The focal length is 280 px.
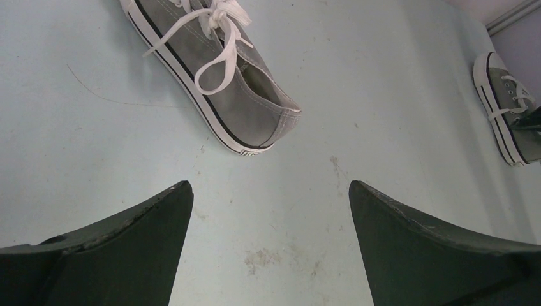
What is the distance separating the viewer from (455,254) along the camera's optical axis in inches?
2.48

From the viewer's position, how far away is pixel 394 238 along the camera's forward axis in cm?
9.4

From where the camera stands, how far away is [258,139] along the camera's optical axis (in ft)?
0.797

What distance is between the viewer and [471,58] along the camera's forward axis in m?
0.624

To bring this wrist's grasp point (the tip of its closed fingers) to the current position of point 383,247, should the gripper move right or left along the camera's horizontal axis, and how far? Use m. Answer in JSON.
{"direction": "right", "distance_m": 0.044}

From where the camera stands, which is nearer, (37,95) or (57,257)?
(57,257)

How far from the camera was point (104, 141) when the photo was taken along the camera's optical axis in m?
0.219

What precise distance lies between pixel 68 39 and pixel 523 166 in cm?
78.9

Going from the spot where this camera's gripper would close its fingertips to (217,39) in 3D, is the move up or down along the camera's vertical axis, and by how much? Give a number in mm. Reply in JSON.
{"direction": "up", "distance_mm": 111}

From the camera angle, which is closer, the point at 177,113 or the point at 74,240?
the point at 74,240

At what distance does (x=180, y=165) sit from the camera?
0.792ft

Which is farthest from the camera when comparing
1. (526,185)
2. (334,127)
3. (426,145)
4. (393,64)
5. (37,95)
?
(526,185)

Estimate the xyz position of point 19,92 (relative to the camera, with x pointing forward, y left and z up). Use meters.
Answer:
(0.202, 0.188, 0.045)

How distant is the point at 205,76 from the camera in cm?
22.8

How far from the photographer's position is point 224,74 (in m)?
0.227

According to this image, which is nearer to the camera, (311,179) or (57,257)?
(57,257)

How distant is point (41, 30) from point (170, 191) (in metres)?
0.208

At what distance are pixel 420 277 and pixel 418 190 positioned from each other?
0.347 metres

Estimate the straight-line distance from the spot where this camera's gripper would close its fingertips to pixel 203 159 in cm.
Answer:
12.0

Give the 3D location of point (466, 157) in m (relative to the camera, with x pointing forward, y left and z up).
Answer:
(0.475, -0.338, -0.006)

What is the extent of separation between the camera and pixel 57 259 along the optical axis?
57mm

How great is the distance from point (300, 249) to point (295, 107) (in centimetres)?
14.0

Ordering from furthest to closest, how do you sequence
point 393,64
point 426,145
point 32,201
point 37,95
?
point 393,64 → point 426,145 → point 37,95 → point 32,201

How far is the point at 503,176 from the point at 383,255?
0.571 metres

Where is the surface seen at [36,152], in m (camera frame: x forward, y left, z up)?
(0.196, 0.171, 0.001)

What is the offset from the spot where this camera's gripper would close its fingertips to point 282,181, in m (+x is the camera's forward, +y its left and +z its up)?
(0.135, -0.013, -0.011)

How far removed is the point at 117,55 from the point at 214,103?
0.324 feet
